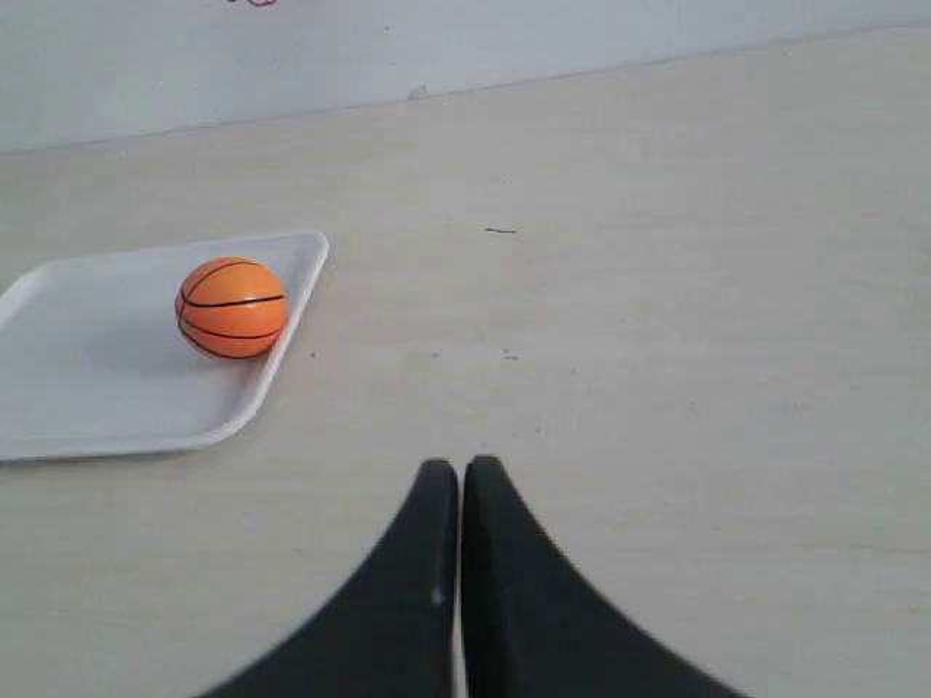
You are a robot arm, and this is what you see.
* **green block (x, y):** no green block in this image
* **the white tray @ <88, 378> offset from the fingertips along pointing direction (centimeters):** 30.8
